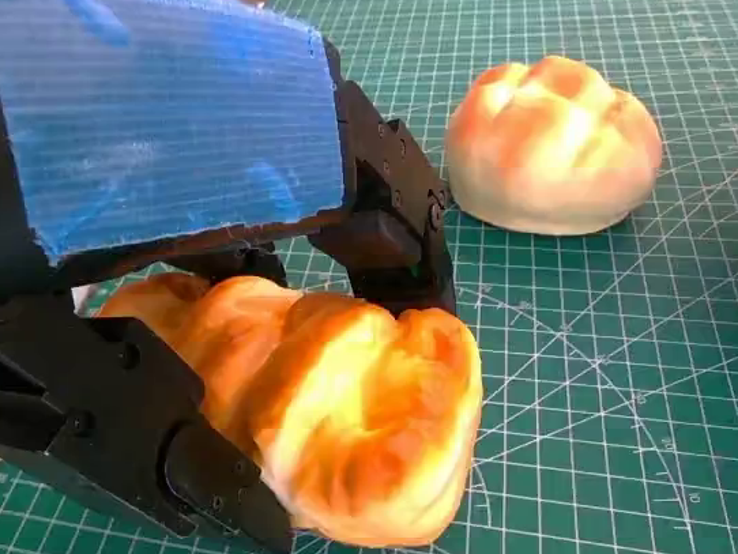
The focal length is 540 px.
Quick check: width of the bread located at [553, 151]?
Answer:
0.075 meters
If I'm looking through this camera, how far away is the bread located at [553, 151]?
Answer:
0.179 meters
